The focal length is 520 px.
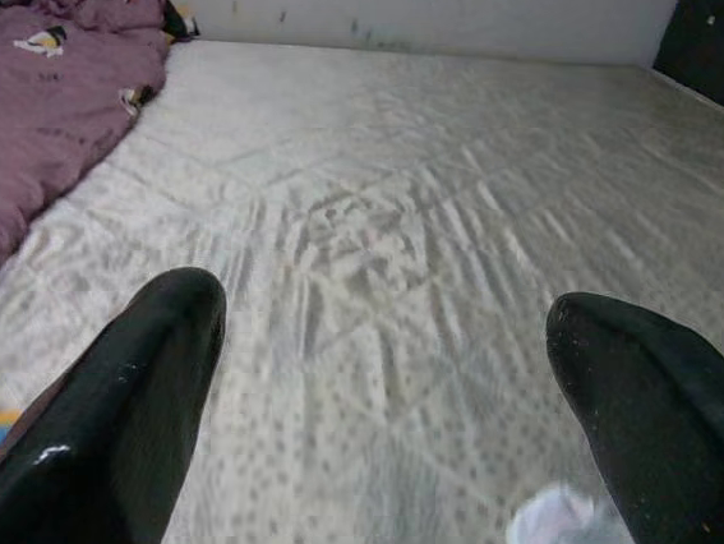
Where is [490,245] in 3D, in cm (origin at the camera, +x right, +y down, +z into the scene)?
(15.8, -3.1, 63.9)

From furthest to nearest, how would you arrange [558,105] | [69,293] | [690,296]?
[558,105]
[690,296]
[69,293]

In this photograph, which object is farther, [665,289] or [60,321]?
[665,289]

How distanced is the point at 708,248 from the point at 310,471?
615 millimetres

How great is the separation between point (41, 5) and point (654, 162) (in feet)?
4.286

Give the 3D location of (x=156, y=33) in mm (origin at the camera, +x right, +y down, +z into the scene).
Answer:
(-460, -531, 1140)

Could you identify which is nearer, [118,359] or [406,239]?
[118,359]

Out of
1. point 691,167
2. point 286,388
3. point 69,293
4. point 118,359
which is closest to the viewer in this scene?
point 118,359

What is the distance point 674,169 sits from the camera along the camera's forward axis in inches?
35.16

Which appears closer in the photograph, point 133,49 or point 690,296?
point 690,296

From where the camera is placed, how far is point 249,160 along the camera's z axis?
2.541 ft

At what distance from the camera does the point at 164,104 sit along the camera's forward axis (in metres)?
0.924

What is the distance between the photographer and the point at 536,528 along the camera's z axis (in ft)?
1.167

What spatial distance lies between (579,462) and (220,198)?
1.678 feet

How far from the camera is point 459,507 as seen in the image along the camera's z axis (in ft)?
1.193

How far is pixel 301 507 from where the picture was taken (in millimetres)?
354

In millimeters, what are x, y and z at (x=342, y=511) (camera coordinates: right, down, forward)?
(-14, 165, 354)

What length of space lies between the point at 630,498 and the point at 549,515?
33.1cm

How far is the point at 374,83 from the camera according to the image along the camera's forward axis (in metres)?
1.115

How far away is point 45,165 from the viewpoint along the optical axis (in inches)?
26.33

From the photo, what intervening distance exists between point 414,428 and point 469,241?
29.5 cm

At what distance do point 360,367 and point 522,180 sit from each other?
0.475 m

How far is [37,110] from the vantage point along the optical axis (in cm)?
79.6
